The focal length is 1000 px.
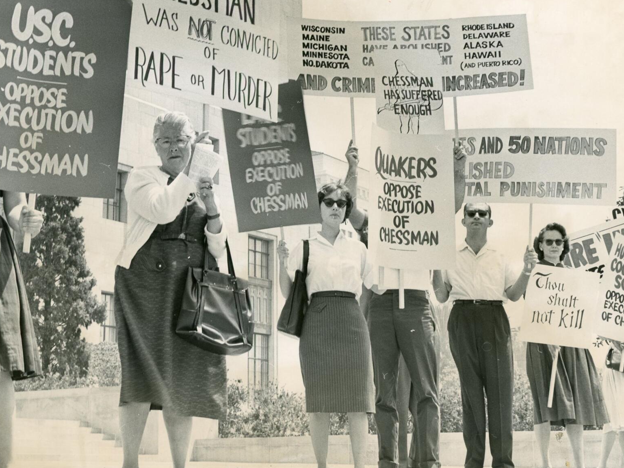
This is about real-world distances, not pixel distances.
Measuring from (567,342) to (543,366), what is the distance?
222 millimetres

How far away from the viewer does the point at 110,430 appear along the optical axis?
4981 mm

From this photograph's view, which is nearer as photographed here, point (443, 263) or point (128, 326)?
point (128, 326)

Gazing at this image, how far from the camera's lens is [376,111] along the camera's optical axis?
6.05 meters

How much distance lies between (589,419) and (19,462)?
3.41 m

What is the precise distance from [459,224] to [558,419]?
50.8 inches

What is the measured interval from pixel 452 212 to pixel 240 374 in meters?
1.56

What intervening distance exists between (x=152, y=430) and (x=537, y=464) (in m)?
2.39

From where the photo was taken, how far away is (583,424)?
618 cm

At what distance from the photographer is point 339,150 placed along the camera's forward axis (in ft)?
19.3

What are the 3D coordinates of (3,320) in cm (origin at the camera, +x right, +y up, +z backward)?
(-138, -39, -446)

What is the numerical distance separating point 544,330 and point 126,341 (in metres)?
2.62

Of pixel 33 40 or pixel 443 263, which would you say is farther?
pixel 443 263

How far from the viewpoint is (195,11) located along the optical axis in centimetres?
545

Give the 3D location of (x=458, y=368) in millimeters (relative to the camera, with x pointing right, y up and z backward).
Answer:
(850, -779, -5869)

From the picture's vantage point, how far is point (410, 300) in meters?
5.68

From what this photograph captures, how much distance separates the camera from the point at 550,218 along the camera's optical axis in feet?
20.7

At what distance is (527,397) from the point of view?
6072 mm

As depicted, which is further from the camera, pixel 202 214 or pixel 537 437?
pixel 537 437

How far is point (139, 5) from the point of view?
17.2ft

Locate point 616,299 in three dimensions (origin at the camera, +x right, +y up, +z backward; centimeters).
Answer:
(193, -41, -645)
